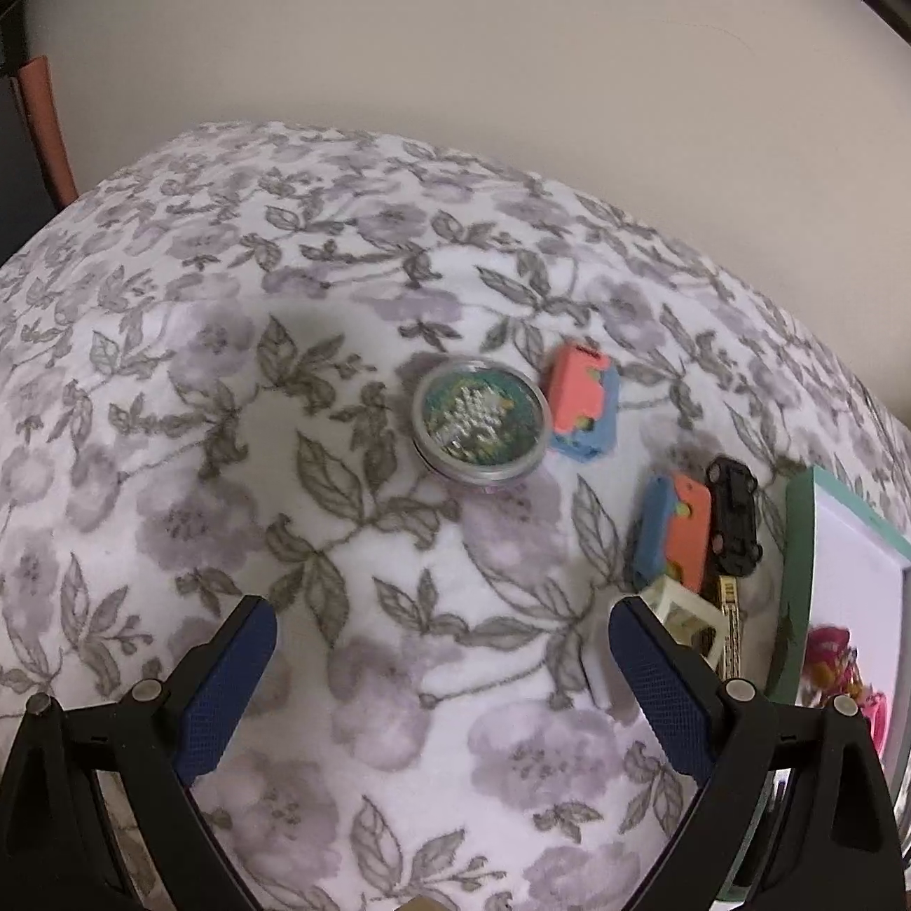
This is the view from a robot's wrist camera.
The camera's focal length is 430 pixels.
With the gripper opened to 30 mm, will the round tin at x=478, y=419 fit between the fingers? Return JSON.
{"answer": false}
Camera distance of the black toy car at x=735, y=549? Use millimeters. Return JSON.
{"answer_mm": 200}
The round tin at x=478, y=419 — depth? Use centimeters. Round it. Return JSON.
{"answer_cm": 21}
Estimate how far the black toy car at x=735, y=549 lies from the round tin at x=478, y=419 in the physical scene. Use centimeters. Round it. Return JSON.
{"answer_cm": 16}
